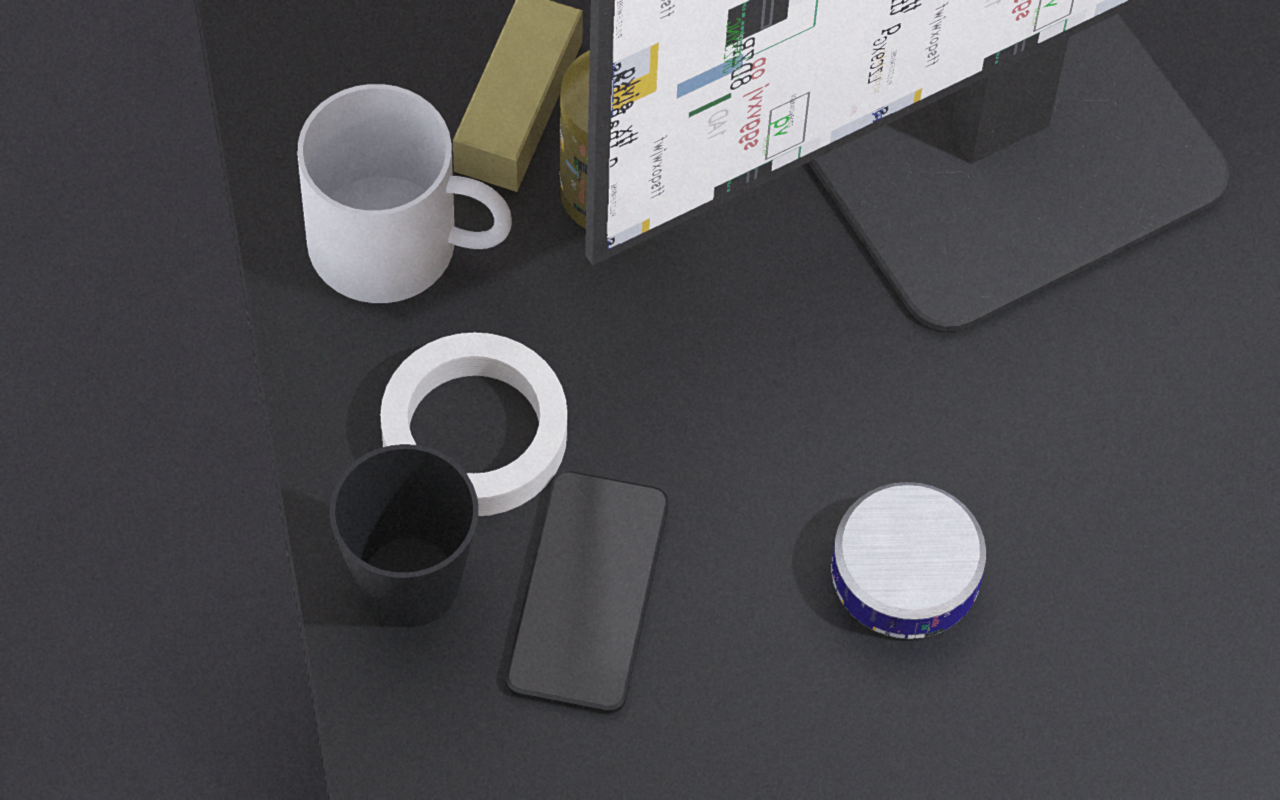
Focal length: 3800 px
The mug near <384, 171> is at a depth of 7.4 ft.
The block near <517, 92> is at a depth of 7.4 ft.
The spot at <843, 175> is at a depth of 7.5 ft.
The spot at <523, 635> is at a depth of 7.0 ft.
